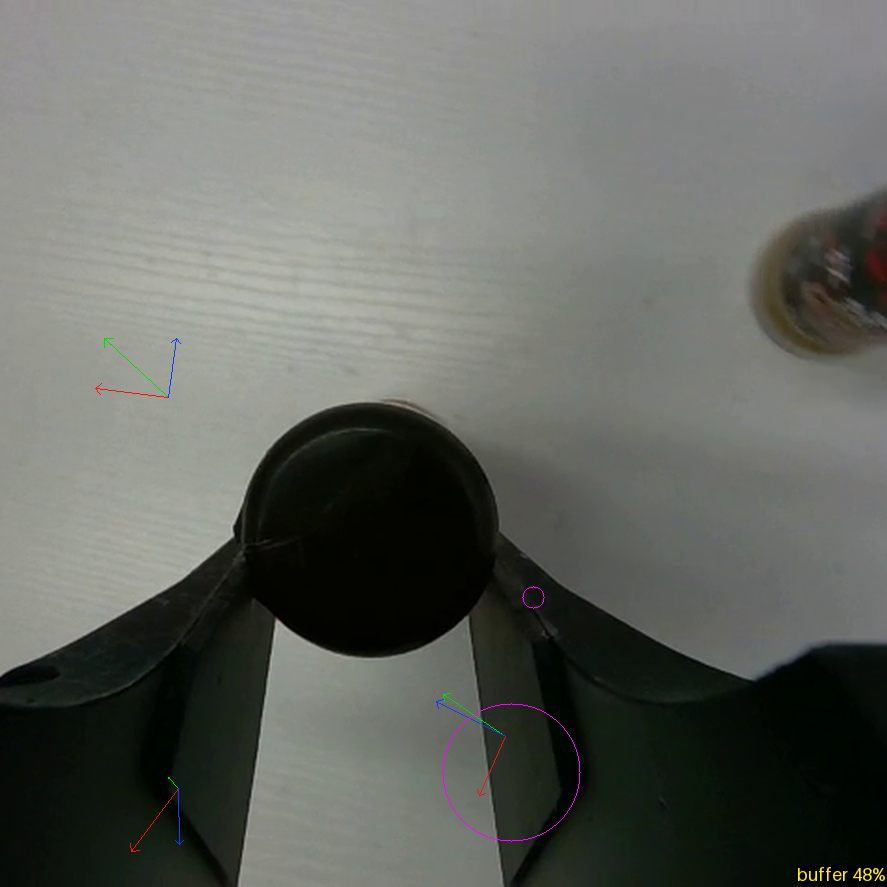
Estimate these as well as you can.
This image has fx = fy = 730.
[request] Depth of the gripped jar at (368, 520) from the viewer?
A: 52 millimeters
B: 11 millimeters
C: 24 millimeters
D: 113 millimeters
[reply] D
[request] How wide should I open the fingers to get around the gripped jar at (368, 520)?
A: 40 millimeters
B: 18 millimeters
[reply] A
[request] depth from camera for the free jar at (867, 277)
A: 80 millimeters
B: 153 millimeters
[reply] B
